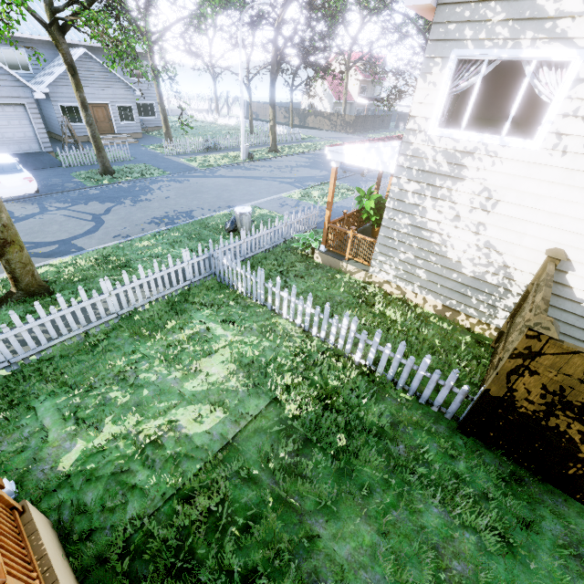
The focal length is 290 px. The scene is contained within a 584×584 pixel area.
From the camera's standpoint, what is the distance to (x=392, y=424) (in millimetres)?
5152

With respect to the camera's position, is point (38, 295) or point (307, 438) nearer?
point (307, 438)

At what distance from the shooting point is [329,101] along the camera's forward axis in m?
43.3

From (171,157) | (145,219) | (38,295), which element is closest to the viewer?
(38,295)

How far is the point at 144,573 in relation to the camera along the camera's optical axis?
3.44 meters

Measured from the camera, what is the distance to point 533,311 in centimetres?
472

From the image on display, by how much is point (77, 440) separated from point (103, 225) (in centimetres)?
936

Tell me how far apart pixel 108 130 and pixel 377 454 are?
29749 millimetres

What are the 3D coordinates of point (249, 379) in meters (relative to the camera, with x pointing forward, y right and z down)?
(5.71, -0.83, 1.70)

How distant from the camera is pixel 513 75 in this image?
298 inches

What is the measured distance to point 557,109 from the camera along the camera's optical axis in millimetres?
4906

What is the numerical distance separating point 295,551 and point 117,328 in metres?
5.64

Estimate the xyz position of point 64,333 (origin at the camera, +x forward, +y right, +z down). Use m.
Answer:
(6.12, -4.77, 0.87)

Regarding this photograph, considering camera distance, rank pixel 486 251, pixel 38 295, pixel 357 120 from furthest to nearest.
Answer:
1. pixel 357 120
2. pixel 38 295
3. pixel 486 251

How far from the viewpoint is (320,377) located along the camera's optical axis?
5.93m

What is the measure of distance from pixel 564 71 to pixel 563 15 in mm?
757

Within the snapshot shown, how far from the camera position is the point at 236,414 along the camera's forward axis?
5.08 m

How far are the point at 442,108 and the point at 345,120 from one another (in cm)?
3918

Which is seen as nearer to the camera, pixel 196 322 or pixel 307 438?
pixel 307 438

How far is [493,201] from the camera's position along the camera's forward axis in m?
6.00

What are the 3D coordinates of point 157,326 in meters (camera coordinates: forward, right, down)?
(6.71, -3.09, 0.79)

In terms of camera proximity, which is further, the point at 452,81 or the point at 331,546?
the point at 452,81

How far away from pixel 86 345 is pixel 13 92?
18581 millimetres
